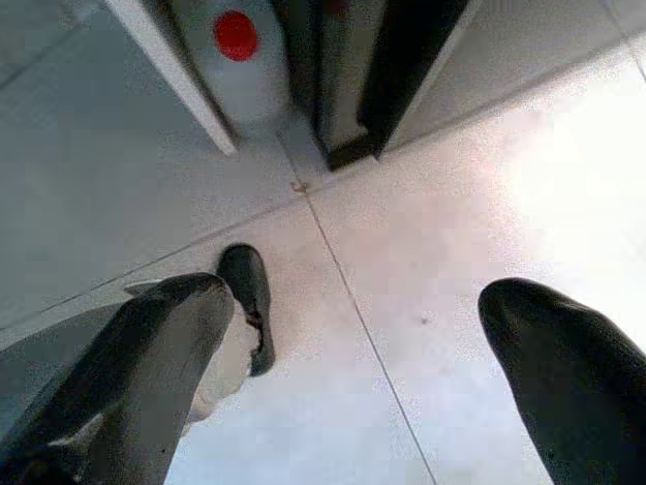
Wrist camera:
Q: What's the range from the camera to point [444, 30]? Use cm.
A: 28.3 centimetres
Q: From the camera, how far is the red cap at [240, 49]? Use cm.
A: 43.1 centimetres
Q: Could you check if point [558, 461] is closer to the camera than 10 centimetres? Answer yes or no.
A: Yes
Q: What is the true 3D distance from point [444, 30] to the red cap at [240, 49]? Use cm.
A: 23.2 centimetres
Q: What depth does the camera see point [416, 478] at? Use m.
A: 0.662 metres
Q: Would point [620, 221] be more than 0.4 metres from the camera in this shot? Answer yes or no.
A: Yes
